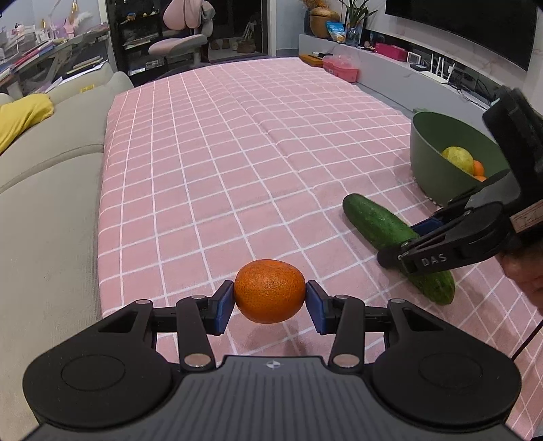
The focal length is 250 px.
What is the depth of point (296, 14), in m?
2.127
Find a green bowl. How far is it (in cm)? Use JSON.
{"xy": [434, 132], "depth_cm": 34.5}
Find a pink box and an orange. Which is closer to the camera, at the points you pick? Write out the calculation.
Pink box: pixel (391, 51), depth ≈ 153.4 cm
Orange: pixel (268, 288), depth ≈ 13.4 cm
Comparison: 13.4 < 153.4
Answer: orange
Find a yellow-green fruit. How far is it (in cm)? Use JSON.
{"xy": [457, 155], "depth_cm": 29.0}
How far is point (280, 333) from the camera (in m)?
0.202
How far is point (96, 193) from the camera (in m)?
0.334
